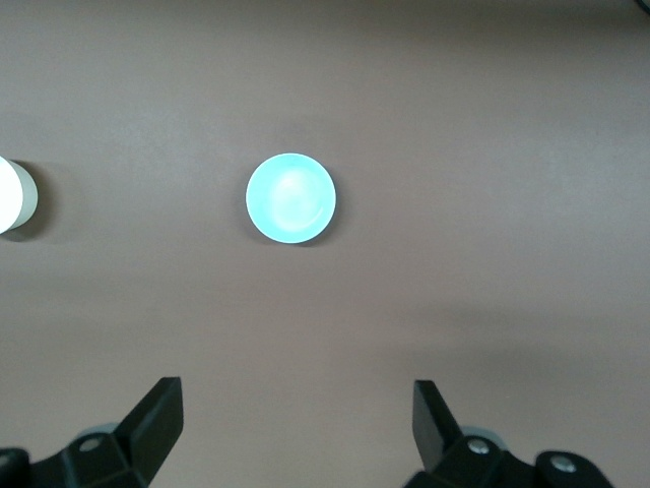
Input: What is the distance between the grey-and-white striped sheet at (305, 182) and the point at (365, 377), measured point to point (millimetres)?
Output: Grey-and-white striped sheet not found
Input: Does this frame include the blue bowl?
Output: Yes
